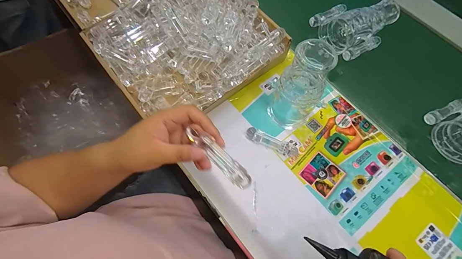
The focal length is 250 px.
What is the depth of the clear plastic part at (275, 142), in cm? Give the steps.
Endpoints: (245, 131), (297, 154)
Physical span ≈ 10.2 cm
Apparent span = √((297 - 245)² + (154 - 131)²) = 57 px
Depth = focal length · physical span / apparent span = 250 · 10.2 / 57 = 44.7 cm
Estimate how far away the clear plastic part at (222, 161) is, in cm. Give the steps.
Endpoints: (189, 126), (248, 186)
Physical span ≈ 9.8 cm
Apparent span = √((248 - 189)² + (186 - 126)²) = 84 px
Depth = focal length · physical span / apparent span = 250 · 9.8 / 84 = 29.2 cm
